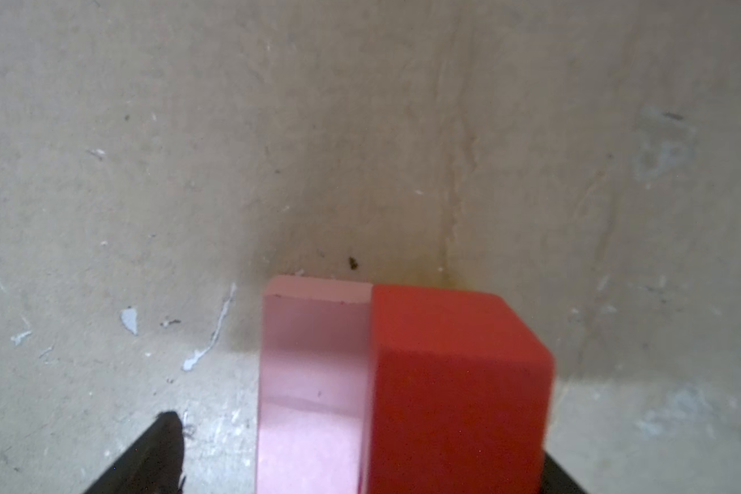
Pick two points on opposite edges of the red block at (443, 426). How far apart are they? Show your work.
Physical span ≈ 3.0 cm
Endpoints: (365, 421), (543, 433)
Span in the image = sqrt((543 - 365)^2 + (433 - 421)^2) = 178 px
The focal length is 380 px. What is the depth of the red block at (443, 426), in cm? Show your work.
Distance = focal length * physical span / span in the image = 380 * 3.0 / 178 = 6.4 cm
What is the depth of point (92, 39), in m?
0.10
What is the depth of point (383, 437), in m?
0.07
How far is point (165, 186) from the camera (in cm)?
10.9
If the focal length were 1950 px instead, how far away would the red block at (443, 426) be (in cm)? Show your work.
Distance = focal length * physical span / span in the image = 1950 * 3.0 / 178 = 32.9 cm
